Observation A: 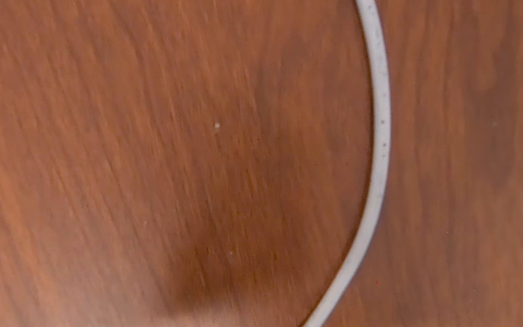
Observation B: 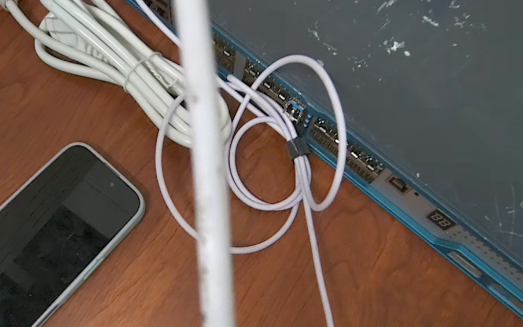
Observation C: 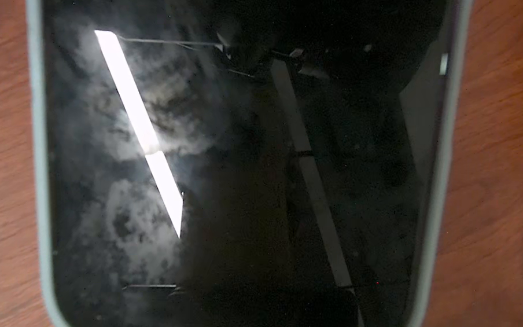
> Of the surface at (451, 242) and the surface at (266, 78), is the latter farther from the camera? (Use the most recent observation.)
nope
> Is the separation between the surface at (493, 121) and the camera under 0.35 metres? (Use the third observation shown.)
yep
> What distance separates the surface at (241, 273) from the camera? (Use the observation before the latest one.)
From where the picture was taken, the surface at (241, 273) is about 0.267 metres away.
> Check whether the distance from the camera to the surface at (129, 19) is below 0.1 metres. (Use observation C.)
yep
